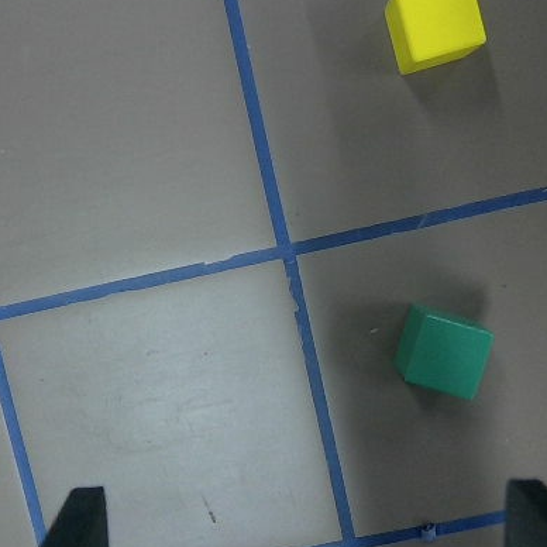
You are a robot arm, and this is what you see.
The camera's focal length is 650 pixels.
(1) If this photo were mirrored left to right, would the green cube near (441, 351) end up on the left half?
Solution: yes
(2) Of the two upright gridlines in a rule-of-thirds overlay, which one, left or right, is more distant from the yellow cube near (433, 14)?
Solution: left
